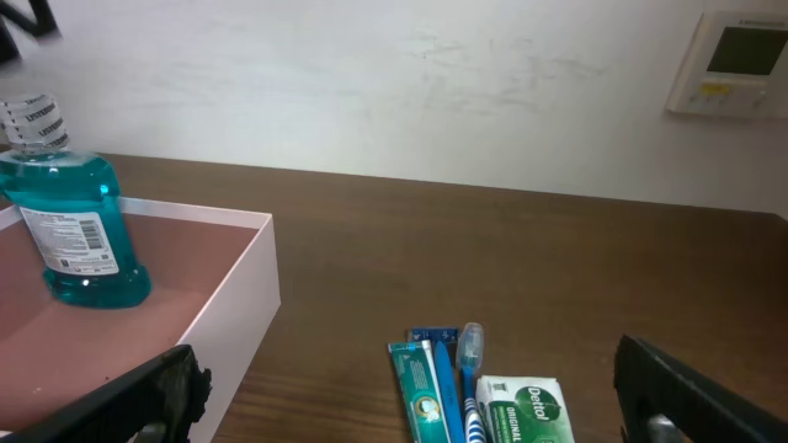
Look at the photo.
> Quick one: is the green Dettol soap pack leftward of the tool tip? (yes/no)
No
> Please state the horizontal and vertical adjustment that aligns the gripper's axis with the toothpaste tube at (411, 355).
Right by 15 mm and down by 150 mm
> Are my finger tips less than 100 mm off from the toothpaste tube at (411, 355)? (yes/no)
No
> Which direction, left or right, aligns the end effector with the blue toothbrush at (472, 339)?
Right
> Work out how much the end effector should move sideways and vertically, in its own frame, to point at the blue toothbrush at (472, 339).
Right by 62 mm and down by 139 mm
